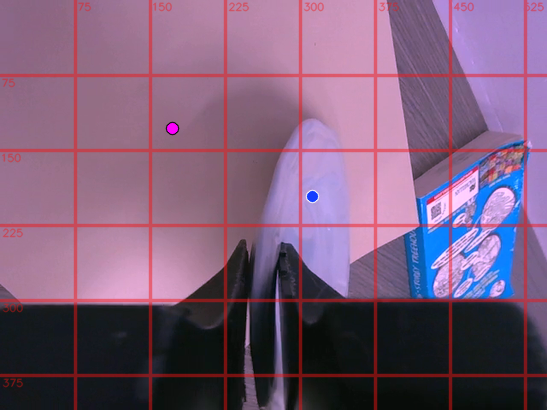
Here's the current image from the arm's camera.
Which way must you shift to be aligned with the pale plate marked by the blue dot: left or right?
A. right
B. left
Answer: A
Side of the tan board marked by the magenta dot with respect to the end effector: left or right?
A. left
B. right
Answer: A
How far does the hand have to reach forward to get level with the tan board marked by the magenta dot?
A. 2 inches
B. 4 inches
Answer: A
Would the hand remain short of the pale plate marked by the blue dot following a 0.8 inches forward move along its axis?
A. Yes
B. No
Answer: A
